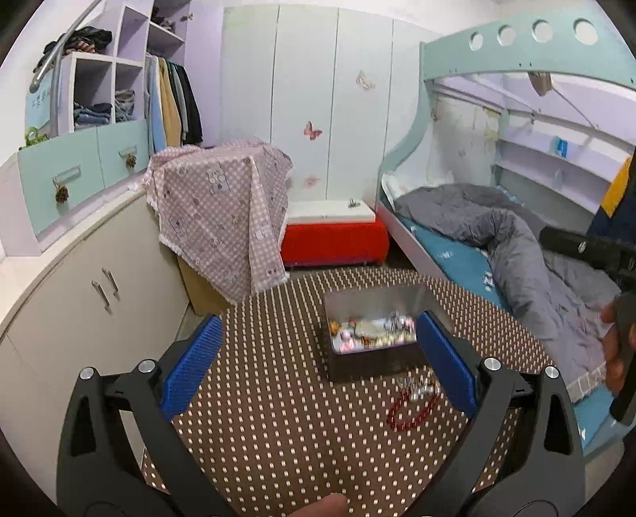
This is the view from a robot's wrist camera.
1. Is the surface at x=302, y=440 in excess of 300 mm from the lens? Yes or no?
No
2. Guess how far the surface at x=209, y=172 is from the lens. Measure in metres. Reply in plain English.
Measured from the camera, the surface at x=209, y=172 is 0.868 m away.
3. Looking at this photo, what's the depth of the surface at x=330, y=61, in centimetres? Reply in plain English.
From the lens, the surface at x=330, y=61 is about 127.3 cm away.
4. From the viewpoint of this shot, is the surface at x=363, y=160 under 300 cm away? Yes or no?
Yes
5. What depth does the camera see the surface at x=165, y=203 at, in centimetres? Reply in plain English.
In camera coordinates, the surface at x=165, y=203 has a depth of 87.7 cm.
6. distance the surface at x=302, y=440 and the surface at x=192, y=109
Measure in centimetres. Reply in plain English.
The real-world distance between the surface at x=302, y=440 and the surface at x=192, y=109 is approximately 154.9 cm.
